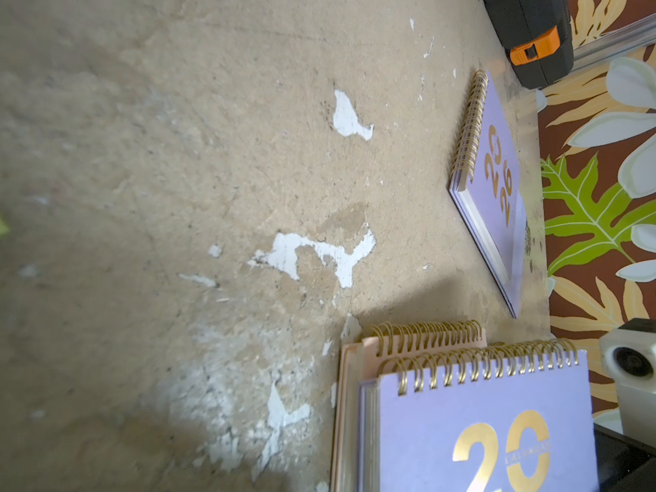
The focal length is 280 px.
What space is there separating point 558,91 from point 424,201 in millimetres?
614

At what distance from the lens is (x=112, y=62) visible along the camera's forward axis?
0.07 m

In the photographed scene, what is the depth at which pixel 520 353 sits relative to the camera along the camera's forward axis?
126 millimetres

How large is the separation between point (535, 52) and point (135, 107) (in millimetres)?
471

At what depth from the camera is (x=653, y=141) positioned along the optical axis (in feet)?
1.39

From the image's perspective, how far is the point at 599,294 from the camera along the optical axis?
45.8 centimetres

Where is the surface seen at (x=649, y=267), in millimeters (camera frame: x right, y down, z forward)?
(537, 34, 414)

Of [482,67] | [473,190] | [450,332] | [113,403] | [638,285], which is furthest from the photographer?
[638,285]

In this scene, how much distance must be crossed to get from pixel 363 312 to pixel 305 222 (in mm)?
51

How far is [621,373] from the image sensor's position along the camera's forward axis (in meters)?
0.18

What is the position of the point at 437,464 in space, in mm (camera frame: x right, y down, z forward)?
(39, 73, 95)

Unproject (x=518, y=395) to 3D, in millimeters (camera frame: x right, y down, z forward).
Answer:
(85, 62, 116)

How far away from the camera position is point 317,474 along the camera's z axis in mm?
110

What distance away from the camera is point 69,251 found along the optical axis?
68 mm

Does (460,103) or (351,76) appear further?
(460,103)

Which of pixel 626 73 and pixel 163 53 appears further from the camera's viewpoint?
pixel 626 73

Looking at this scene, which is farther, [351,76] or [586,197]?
[586,197]

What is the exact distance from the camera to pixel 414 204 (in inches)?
6.76

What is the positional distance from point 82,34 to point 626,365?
32.5 cm

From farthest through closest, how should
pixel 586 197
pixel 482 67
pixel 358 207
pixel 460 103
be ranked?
pixel 586 197
pixel 482 67
pixel 460 103
pixel 358 207

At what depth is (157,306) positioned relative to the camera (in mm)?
78

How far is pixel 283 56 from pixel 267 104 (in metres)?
0.02

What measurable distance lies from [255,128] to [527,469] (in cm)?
17.3
